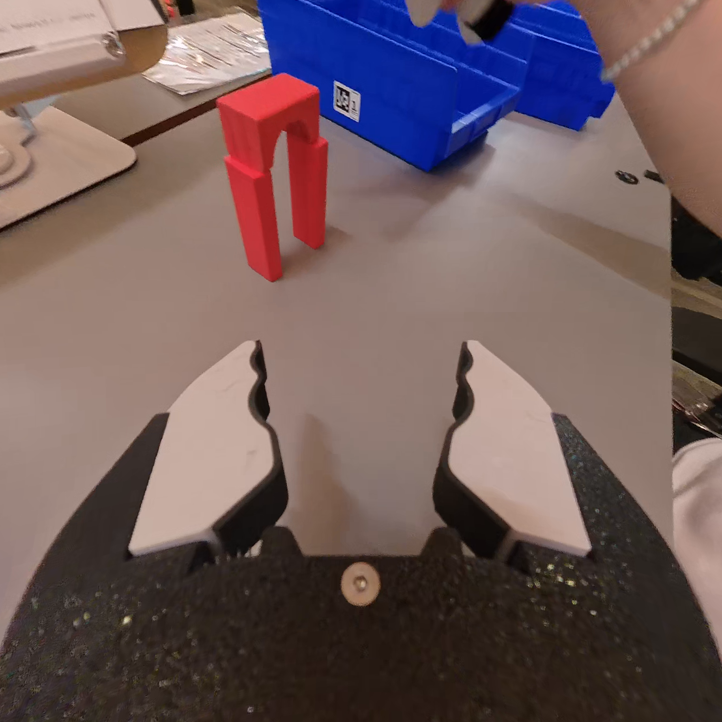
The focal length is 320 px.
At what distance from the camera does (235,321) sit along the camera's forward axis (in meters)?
0.25

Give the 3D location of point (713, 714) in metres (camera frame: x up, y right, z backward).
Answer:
(-0.045, 0.045, -0.039)

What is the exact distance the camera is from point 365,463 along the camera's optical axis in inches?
8.19

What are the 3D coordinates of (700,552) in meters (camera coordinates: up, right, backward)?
(-0.125, 0.222, -0.203)

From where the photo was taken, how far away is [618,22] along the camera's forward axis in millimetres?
214

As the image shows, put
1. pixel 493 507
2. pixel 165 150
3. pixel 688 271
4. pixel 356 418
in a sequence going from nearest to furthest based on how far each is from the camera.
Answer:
pixel 493 507
pixel 356 418
pixel 165 150
pixel 688 271

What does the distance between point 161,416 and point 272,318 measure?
0.594 feet

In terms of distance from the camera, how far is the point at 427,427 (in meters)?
0.23

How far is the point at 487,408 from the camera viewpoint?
0.289 ft

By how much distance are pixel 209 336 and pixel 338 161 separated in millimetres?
281

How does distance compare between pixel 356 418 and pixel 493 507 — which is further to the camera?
pixel 356 418

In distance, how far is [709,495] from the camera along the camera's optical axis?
0.755 ft

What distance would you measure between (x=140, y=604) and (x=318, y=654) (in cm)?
3.0

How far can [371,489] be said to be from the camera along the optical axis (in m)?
0.20

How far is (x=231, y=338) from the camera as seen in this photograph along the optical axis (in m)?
0.24

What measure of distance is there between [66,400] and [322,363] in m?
0.17

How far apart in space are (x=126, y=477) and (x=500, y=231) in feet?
1.30

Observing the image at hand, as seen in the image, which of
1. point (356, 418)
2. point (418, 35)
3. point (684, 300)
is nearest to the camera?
point (356, 418)

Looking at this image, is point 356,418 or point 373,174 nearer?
point 356,418

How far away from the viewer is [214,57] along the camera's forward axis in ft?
1.59

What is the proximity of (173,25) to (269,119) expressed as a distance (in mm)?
573

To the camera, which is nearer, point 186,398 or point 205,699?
point 205,699

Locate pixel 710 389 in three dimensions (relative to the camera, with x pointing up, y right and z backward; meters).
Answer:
(-0.087, 1.041, -0.936)
